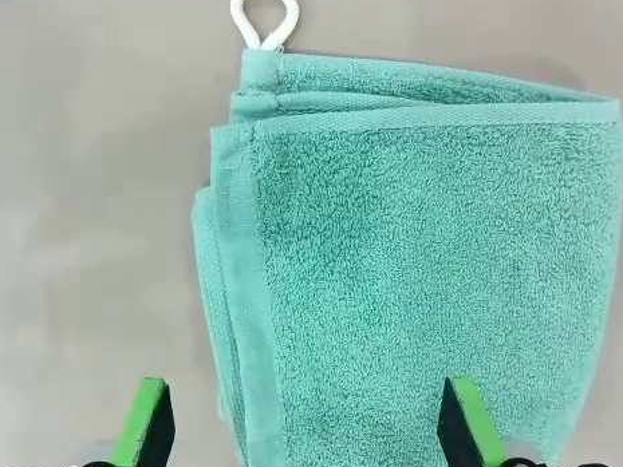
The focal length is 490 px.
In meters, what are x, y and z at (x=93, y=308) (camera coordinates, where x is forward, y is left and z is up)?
(0.242, 0.118, -0.040)

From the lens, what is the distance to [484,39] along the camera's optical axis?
0.178 m

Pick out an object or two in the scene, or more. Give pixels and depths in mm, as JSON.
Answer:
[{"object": "towel", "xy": [416, 280], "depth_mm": 191}]

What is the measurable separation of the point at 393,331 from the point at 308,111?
95 millimetres

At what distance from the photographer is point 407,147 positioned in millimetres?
177

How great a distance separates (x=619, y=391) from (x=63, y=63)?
0.329 meters

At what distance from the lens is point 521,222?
0.182m

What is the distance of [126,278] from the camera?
0.233 metres

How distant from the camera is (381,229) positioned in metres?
0.187

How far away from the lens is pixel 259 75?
7.44 inches

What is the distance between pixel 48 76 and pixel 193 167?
92mm

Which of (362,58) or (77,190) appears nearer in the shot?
(362,58)

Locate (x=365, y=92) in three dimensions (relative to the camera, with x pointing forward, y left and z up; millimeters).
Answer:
(183, -21, 55)

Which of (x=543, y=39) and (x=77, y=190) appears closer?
(x=543, y=39)

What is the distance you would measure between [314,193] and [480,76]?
0.264 feet

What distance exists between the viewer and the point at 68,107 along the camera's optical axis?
0.694 feet

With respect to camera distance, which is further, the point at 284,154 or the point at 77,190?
the point at 77,190

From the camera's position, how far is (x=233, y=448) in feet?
0.836
